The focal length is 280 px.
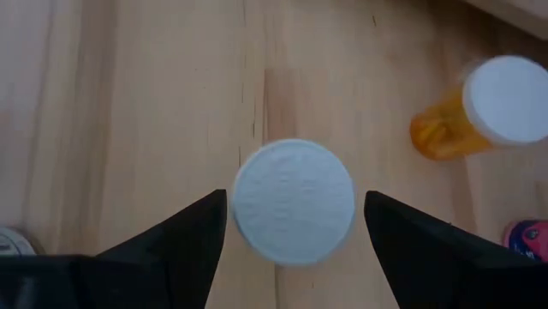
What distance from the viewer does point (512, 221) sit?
0.191 metres

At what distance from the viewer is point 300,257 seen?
9.3 cm

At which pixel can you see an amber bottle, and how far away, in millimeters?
[479, 106], 135 millimeters

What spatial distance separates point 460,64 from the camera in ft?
0.700

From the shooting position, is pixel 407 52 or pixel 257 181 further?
pixel 407 52

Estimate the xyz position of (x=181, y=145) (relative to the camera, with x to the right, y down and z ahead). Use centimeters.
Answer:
(-6.5, -0.8, 19.3)

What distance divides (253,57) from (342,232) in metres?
0.157

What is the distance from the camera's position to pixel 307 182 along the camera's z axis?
0.097 metres

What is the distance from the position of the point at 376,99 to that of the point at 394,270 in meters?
0.146

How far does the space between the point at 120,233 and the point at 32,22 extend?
0.175m

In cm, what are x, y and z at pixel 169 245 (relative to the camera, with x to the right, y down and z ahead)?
(-2.4, 2.0, 6.3)

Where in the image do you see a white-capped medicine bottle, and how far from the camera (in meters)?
(293, 202), 0.096 meters

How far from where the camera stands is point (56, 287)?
34mm

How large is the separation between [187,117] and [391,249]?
159 millimetres

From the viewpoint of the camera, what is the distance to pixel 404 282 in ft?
0.270

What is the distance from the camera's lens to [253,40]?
212 mm

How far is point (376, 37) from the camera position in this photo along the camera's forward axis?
21.6cm

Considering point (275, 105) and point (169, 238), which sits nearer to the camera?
point (169, 238)

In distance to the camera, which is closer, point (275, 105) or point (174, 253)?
point (174, 253)
